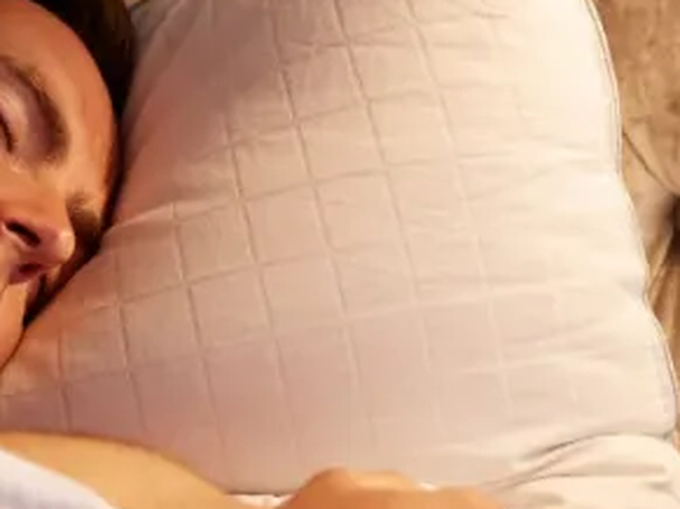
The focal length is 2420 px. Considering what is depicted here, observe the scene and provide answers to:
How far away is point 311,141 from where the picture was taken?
4.35ft

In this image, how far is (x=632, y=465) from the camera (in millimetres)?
1304

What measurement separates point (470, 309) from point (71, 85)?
0.28m

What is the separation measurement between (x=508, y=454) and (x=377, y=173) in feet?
0.55

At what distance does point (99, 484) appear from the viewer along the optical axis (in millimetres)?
1202

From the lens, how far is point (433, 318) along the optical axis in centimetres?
128

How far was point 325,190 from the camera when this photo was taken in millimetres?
1309

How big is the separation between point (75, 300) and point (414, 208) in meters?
0.20

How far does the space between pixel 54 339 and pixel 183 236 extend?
91mm

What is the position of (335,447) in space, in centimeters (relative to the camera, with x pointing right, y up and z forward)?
(0, -10, 127)

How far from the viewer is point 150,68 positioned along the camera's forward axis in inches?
57.0

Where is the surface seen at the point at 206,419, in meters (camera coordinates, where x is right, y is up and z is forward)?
(-0.07, -0.09, 1.28)

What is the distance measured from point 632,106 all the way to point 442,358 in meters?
0.31

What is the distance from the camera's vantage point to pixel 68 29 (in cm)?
142

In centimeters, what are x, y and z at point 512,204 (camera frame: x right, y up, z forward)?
(9, 3, 132)

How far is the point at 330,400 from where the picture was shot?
127 centimetres

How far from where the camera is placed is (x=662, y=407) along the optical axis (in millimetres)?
1350

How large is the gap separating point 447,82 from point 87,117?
22cm
